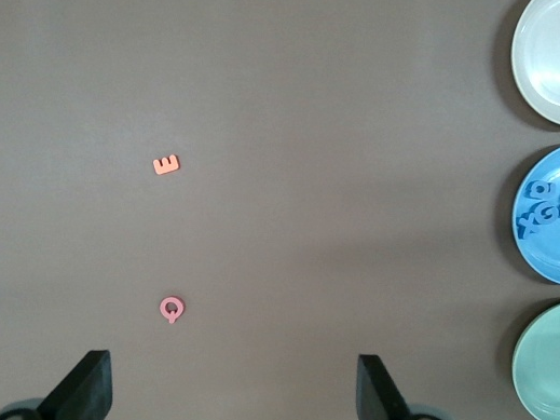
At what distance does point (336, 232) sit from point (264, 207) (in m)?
0.105

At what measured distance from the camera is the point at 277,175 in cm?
57.8

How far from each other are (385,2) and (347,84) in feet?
0.378

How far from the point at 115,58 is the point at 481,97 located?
0.495 metres

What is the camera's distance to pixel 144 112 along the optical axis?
1.846 ft

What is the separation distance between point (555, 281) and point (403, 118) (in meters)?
0.302

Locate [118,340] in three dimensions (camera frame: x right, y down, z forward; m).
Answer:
(-0.238, 0.192, 0.599)

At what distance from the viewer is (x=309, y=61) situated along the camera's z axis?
562 mm

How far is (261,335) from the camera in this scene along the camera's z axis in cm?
60.3

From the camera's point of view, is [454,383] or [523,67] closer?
[523,67]

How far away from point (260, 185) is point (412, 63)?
0.853 ft

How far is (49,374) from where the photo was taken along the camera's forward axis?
602 mm

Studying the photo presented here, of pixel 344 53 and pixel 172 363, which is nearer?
pixel 344 53

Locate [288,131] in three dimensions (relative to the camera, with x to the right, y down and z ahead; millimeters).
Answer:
(11, -107, 571)

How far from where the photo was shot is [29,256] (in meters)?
0.581

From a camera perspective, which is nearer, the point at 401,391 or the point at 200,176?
the point at 200,176

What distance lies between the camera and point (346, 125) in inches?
22.54

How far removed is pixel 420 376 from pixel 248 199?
0.361m

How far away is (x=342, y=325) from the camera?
0.605 m

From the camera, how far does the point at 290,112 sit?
1.865 ft

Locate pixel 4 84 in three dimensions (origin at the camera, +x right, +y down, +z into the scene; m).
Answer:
(-0.376, -0.171, 0.553)
